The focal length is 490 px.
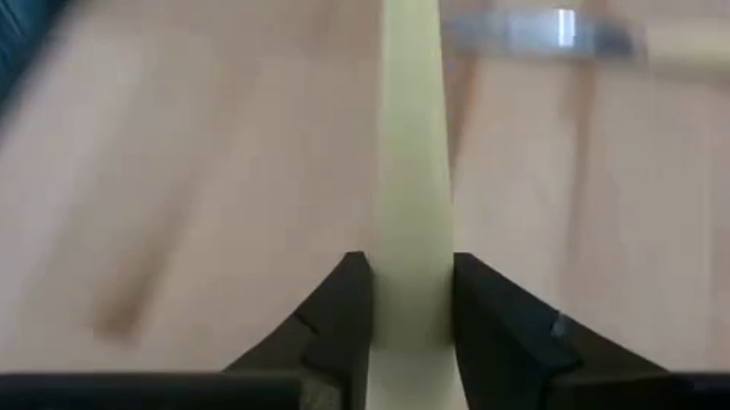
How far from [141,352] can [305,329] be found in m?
0.117

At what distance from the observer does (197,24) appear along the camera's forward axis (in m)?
0.207

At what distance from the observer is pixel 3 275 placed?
17.1 cm

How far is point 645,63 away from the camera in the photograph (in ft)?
0.635

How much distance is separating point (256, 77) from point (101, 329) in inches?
4.31

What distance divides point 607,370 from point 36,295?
18.1 cm

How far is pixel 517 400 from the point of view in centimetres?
6.9

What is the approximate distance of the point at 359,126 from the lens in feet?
0.615

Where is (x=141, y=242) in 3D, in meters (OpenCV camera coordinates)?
(-0.080, 0.013, 0.174)

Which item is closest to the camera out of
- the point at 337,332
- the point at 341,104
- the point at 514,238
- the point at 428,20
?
the point at 337,332

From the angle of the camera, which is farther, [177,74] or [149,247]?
[177,74]

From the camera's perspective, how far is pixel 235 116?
191 mm

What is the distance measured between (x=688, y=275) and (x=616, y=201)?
0.108 ft

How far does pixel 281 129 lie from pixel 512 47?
0.329 ft

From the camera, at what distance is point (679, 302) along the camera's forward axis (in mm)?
162

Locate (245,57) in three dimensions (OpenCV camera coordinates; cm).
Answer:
(-5.0, -6.1, 20.0)

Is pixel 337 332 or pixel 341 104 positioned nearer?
pixel 337 332

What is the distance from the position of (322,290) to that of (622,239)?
0.129 m

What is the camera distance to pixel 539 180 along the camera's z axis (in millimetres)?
178

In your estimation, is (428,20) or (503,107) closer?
(428,20)

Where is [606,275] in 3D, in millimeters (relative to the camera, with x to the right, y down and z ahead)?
(82, 24, 166)

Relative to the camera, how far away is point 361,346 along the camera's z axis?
2.99 inches

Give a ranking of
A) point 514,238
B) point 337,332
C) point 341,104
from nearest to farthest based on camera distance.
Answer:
point 337,332 < point 514,238 < point 341,104
